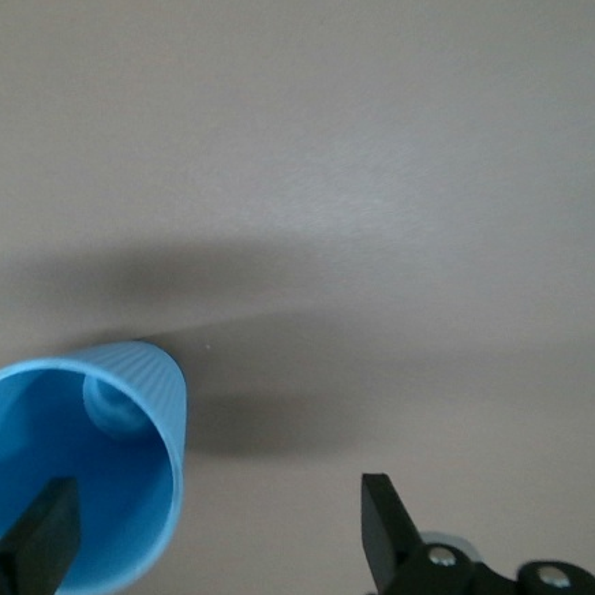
- What's the depth of the cup located at (94, 416) in this frame? Use mm. Roughly is fine. Tell me briefly.
- The cup located at (94, 416) sits 276 mm from the camera.
- How far left or right should I steer the arm to line up with the cup located at (94, 416)? Use mm. Roughly is fine. Answer in a sentence.
- I need to move sideways to line up with the cup located at (94, 416), and the move is 72 mm to the left.
